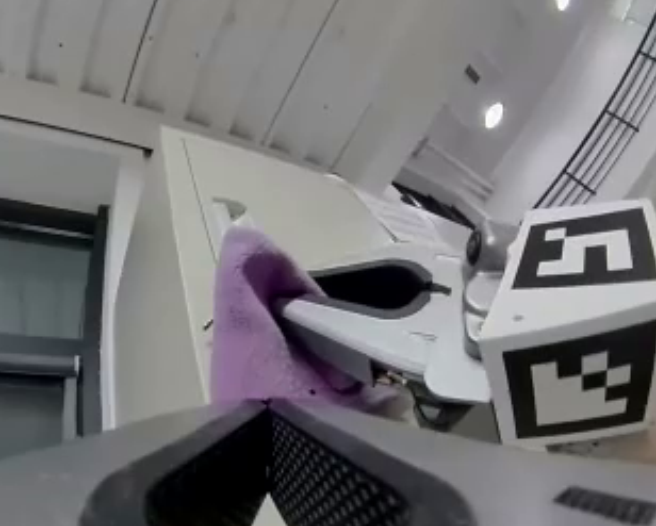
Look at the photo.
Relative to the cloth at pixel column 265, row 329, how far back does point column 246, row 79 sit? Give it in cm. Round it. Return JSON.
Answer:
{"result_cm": 117}
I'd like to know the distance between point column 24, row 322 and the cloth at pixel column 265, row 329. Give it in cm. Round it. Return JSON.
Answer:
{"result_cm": 112}
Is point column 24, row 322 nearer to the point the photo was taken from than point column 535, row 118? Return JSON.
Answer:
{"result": true}
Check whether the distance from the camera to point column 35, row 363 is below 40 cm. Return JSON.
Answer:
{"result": false}
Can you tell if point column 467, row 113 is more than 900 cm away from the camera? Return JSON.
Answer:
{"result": false}
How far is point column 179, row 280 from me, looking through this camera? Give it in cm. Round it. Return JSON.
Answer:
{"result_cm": 22}
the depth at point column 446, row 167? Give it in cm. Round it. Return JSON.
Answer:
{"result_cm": 580}
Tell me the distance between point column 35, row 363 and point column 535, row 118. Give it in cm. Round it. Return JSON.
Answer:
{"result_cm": 803}
